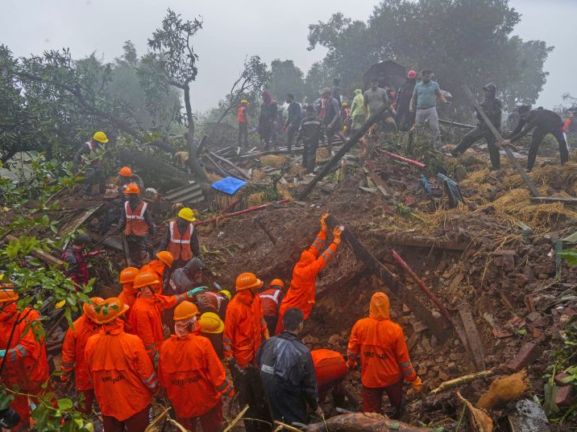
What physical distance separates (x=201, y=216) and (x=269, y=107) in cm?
637

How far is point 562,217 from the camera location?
6.12m

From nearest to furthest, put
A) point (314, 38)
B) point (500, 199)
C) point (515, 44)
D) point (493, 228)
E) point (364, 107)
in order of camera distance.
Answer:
point (493, 228) < point (500, 199) < point (364, 107) < point (515, 44) < point (314, 38)

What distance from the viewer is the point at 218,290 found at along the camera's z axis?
6.47 metres

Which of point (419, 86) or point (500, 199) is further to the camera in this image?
point (419, 86)

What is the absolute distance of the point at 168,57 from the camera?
456 inches

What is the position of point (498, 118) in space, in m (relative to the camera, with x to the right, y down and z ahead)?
(5.10, -2.37, 9.29)

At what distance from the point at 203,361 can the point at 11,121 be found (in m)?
8.98

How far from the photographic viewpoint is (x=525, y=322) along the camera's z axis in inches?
171

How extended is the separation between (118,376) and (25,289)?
1.76m

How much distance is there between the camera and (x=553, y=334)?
389 cm

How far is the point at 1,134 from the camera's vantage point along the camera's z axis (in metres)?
9.33

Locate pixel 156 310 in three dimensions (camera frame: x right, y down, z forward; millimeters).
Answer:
(-1582, 1134, 4717)

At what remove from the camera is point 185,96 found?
1170 centimetres

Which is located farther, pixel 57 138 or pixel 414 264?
pixel 57 138

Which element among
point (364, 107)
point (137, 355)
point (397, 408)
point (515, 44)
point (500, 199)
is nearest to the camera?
point (137, 355)

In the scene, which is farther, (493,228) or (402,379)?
(493,228)

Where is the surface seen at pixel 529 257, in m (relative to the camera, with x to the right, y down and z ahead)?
(3.31, 0.58, 5.24)

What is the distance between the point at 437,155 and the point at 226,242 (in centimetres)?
538

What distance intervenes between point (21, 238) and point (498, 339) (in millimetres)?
4704

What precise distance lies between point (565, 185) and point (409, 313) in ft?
15.5

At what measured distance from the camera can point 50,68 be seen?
1038cm

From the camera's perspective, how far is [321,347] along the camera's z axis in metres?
6.17
